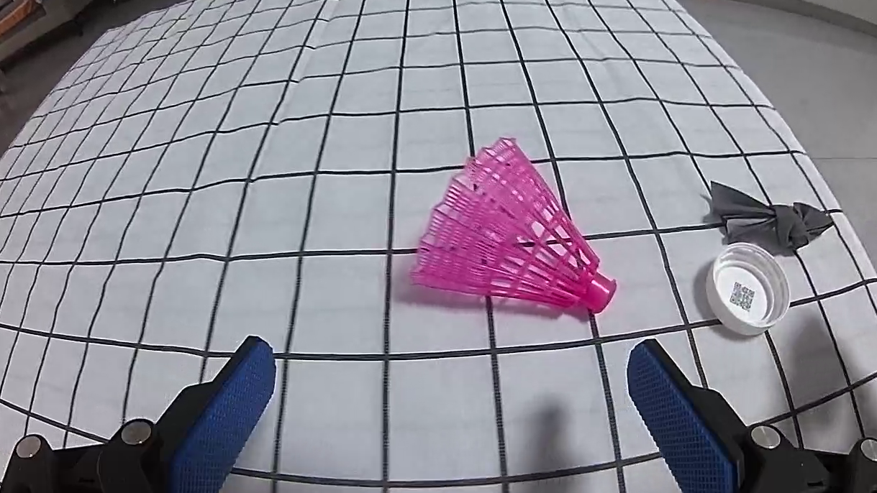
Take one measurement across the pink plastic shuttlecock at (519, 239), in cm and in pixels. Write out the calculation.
Physical size ≈ 5.1 cm
Edges: (511, 299), (531, 163)
Size in the image = √((531 - 511)² + (299 - 163)²) = 137 px
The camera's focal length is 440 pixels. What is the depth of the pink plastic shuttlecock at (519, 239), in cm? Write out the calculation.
Distance = focal length × physical size / size in the image = 440 × 5.1 / 137 = 16.4 cm
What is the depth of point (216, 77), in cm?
28.8
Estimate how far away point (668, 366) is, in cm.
9.1
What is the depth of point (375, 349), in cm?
15.6
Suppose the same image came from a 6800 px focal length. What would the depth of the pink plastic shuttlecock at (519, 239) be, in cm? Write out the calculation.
Distance = focal length × physical size / size in the image = 6800 × 5.1 / 137 = 253.1 cm
